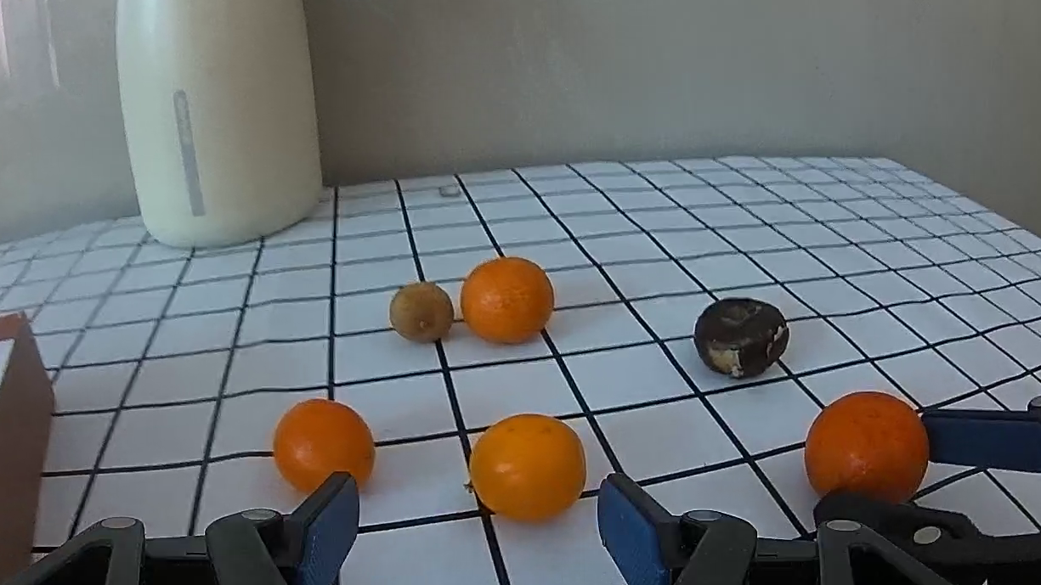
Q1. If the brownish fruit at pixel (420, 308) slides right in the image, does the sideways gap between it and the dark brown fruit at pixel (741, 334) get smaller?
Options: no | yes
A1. yes

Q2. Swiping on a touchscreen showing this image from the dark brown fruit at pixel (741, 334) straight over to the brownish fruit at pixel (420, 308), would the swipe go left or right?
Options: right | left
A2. left

